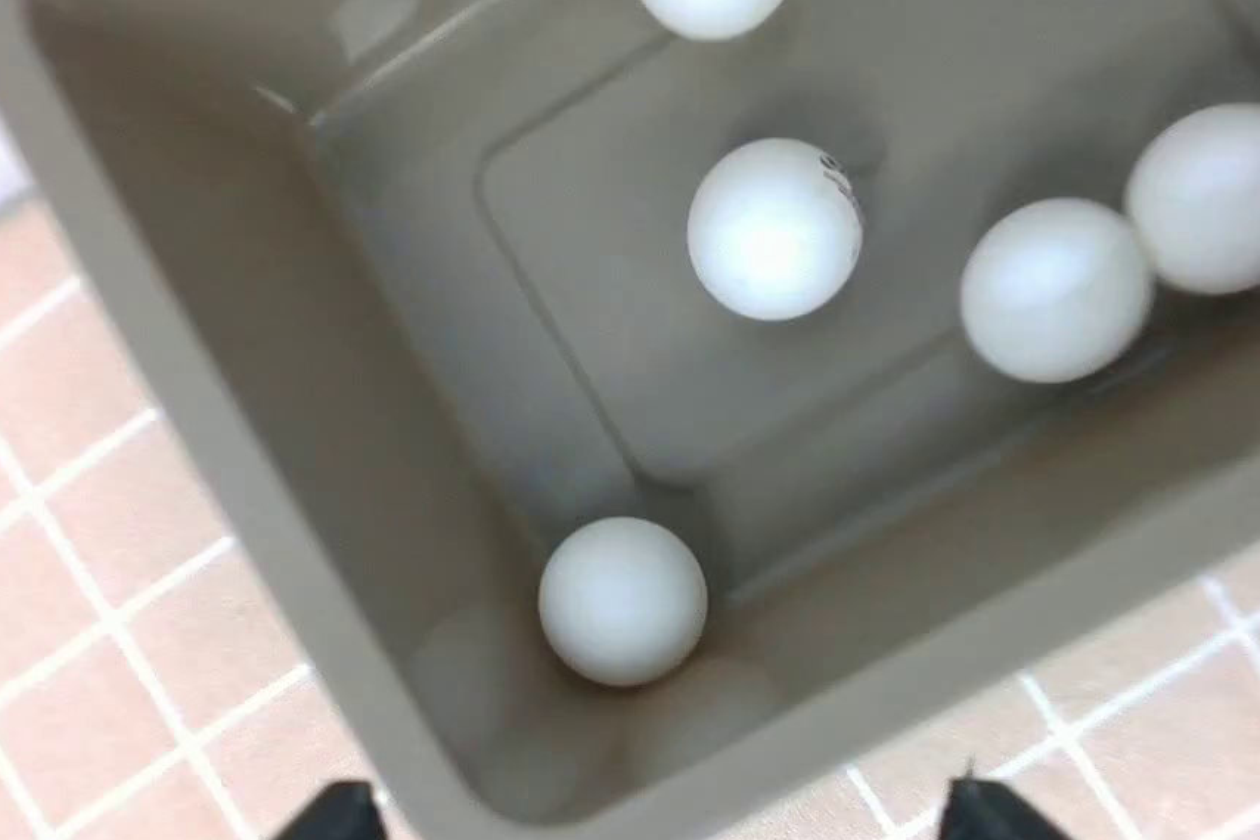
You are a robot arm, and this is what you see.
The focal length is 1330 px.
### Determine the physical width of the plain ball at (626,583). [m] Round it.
0.04 m

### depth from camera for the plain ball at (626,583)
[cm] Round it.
30 cm

